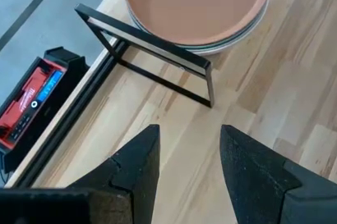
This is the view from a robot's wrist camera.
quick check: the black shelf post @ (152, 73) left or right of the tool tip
left

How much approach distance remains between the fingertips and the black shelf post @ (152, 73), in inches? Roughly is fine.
15

